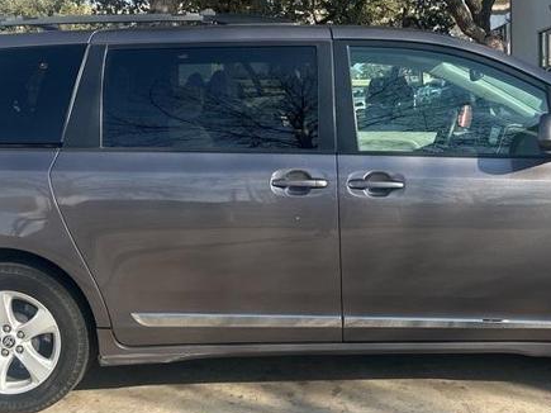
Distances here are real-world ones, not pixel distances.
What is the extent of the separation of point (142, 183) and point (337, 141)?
939 millimetres

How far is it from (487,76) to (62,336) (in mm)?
2424

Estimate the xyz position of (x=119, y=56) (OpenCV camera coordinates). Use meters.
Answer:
(-0.77, -0.74, 4.39)

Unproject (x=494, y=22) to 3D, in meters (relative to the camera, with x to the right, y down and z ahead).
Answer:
(10.13, -8.51, 40.72)

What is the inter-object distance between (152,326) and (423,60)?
1848 mm

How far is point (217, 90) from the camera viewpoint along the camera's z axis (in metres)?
4.31

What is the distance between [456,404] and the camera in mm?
4331

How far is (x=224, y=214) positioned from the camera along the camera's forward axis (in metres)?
4.14

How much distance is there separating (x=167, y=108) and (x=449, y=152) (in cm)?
137

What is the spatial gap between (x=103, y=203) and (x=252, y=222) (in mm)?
710

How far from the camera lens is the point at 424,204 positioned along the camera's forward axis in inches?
162

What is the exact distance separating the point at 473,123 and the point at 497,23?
3692 centimetres

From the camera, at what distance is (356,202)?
162 inches

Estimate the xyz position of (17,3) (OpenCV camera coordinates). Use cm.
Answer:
(-955, -753, 3311)

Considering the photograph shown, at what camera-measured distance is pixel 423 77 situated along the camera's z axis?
4.31 metres

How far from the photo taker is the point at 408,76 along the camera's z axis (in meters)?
4.31

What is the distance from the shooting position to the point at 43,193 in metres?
4.21

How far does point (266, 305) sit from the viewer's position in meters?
4.24
